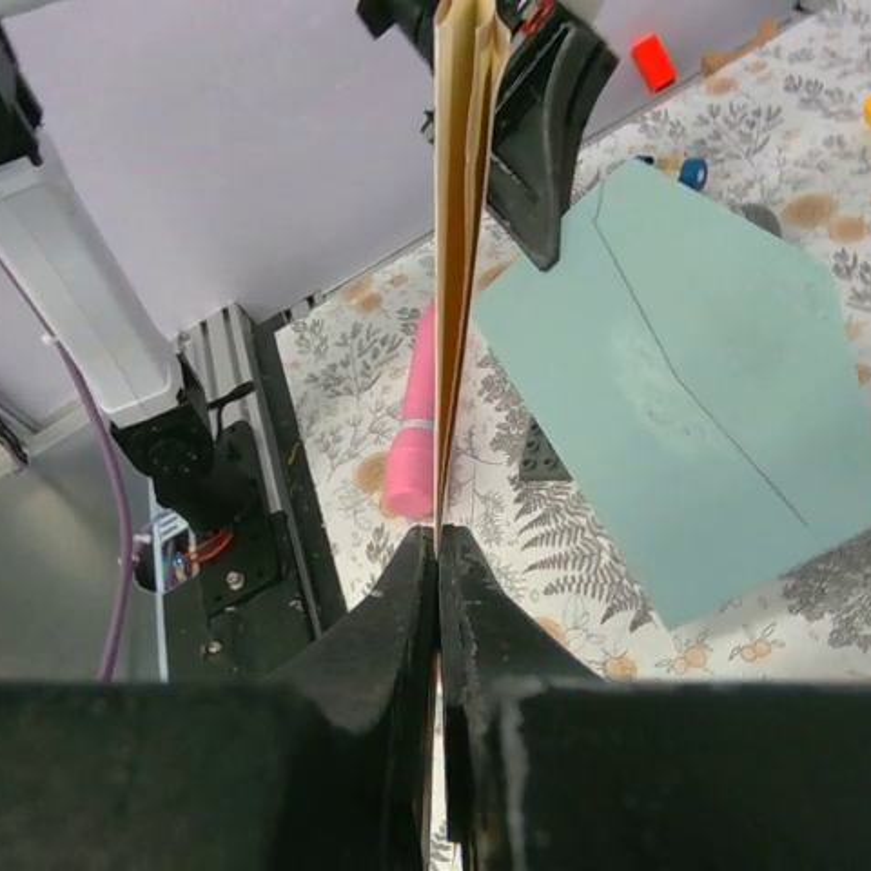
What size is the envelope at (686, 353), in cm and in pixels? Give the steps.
Real size ≈ 22.0 cm
Endpoints: (586, 194), (814, 556)
Size in the image = √((814 - 586)² + (556 - 194)²) = 428 px
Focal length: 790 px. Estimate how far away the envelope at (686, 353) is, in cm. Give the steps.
Depth = focal length · real size / size in the image = 790 · 22.0 / 428 = 40.6 cm
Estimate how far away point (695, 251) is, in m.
0.387
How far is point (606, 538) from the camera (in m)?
0.522
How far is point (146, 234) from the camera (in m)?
0.819
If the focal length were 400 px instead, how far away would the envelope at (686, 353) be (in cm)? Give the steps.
Depth = focal length · real size / size in the image = 400 · 22.0 / 428 = 20.6 cm
